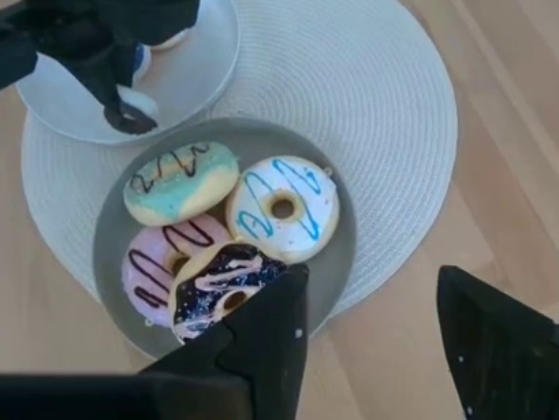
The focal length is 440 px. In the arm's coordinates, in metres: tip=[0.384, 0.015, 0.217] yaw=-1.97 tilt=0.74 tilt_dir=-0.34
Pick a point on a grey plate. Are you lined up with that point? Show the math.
Grey plate: at (258, 140)
Spot straight below the gripper: (364, 360)
Error right in the picture ≈ -0.085 m
Error up in the picture ≈ 0.173 m
Picture right, in the arm's axes = (cos(yaw), sin(yaw)) = (cos(-1.97), sin(-1.97)) = (-0.389, -0.921)
Picture up, in the arm's axes = (-sin(yaw), cos(yaw)) = (0.921, -0.389)
Move = error right × picture right + error up × picture up = -0.085 × (-0.389, -0.921) + 0.173 × (0.921, -0.389) = (0.192, 0.011) m
New position = tip + move = (0.384, 0.015) + (0.192, 0.011) = (0.576, 0.026) m
Length of the move = √(0.192² + 0.011²) = 0.192 m
Lined up (within 0.02 m)? 0.192 ≥ 0.02, so no
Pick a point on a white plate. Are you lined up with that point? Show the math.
White plate: at (186, 78)
Spot straight below the gripper: (364, 360)
Error right in the picture ≈ -0.155 m
Error up in the picture ≈ 0.236 m
Picture right, in the arm's axes = (cos(yaw), sin(yaw)) = (cos(-1.97), sin(-1.97)) = (-0.389, -0.921)
Picture up, in the arm's axes = (-sin(yaw), cos(yaw)) = (0.921, -0.389)
Move = error right × picture right + error up × picture up = -0.155 × (-0.389, -0.921) + 0.236 × (0.921, -0.389) = (0.278, 0.051) m
New position = tip + move = (0.384, 0.015) + (0.278, 0.051) = (0.662, 0.066) m
Length of the move = √(0.278² + 0.051²) = 0.283 m
Lined up (within 0.02 m)? 0.283 ≥ 0.02, so no
